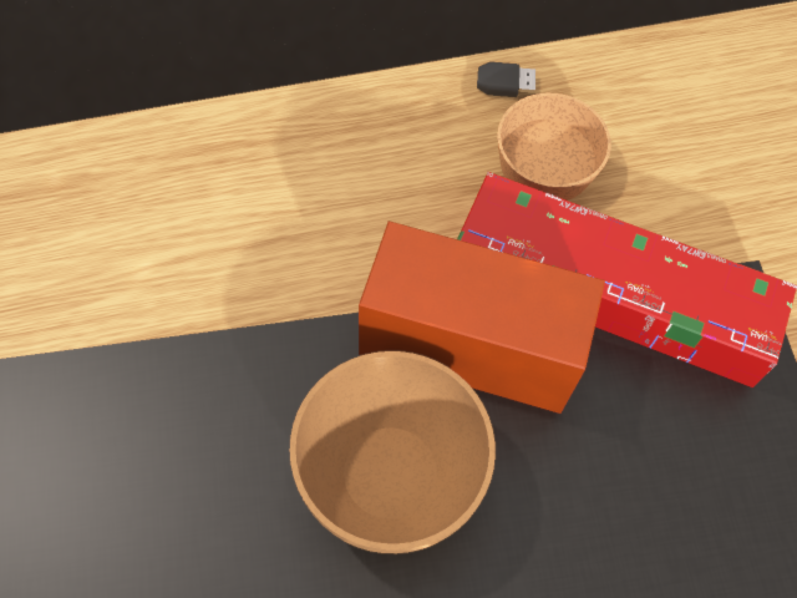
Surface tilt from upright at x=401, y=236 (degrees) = 90
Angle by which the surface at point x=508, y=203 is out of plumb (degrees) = 90
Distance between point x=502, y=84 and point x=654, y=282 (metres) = 0.14
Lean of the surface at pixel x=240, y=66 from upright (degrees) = 0
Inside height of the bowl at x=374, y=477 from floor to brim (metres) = 0.04
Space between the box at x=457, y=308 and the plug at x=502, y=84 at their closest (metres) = 0.12
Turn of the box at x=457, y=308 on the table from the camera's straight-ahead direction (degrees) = 77
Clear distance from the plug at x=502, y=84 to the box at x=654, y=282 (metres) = 0.07
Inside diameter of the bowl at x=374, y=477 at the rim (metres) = 0.08
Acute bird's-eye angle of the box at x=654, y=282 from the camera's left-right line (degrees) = 23
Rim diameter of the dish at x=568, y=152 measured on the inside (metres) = 0.05
